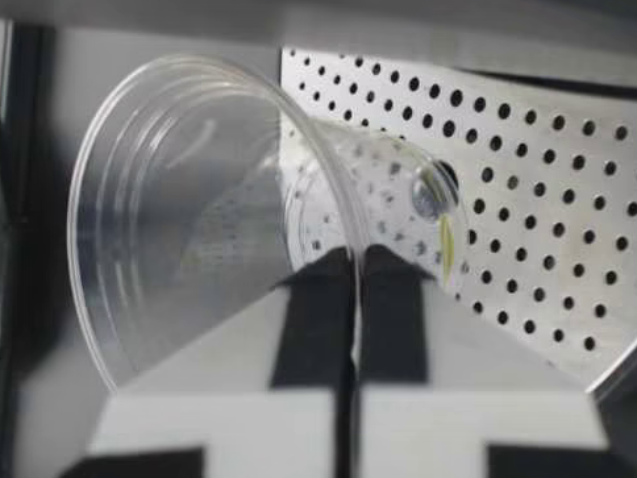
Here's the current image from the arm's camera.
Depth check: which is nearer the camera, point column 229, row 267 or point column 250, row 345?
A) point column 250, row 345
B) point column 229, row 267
A
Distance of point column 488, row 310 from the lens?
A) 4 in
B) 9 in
B
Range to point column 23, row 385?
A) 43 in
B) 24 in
B
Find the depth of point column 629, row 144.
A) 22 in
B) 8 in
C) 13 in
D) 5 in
B
